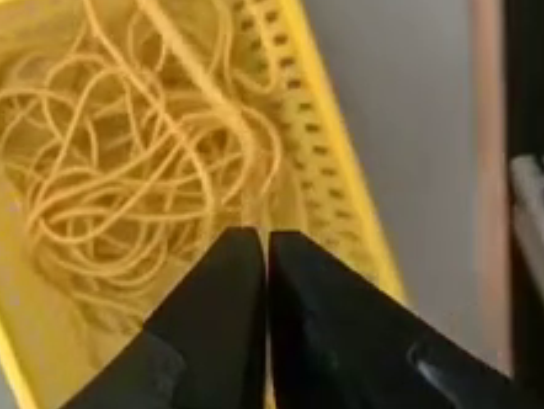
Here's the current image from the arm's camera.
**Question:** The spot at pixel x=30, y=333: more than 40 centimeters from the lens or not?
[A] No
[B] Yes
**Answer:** A

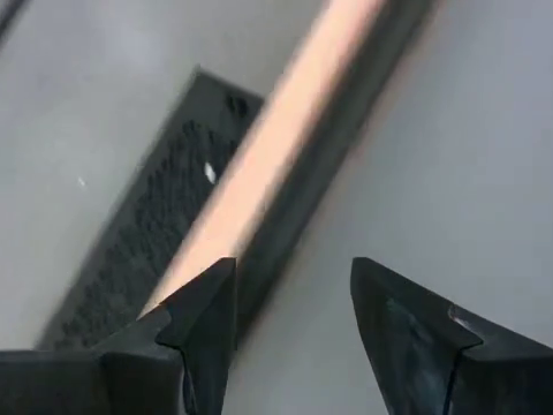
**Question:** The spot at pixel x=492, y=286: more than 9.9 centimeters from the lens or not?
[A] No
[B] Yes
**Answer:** B

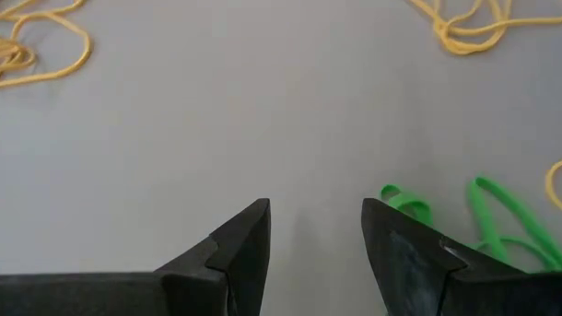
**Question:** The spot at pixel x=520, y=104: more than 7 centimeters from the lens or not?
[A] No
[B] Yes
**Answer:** B

